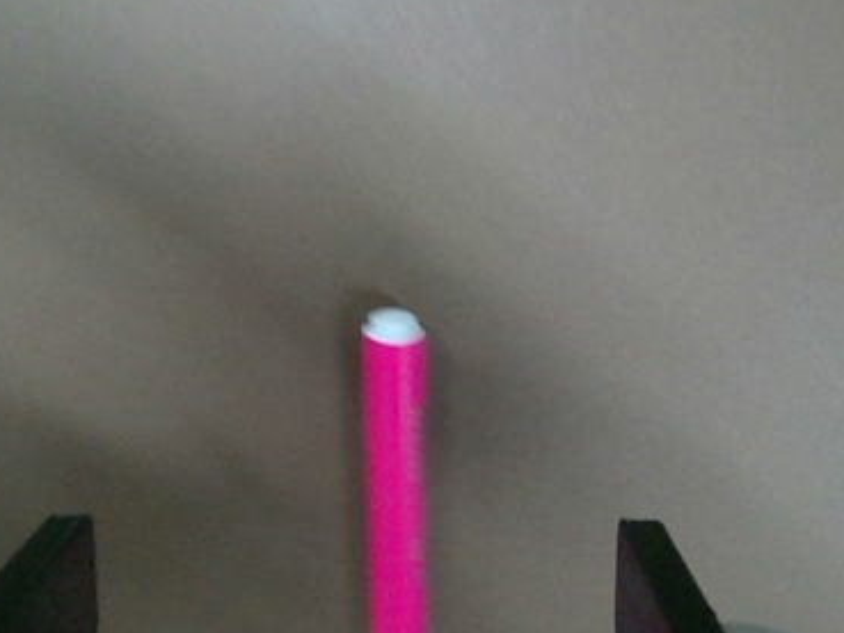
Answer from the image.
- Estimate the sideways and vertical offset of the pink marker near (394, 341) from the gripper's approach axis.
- 0.005 metres right / 0.024 metres up
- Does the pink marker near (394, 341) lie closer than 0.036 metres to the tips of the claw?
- No
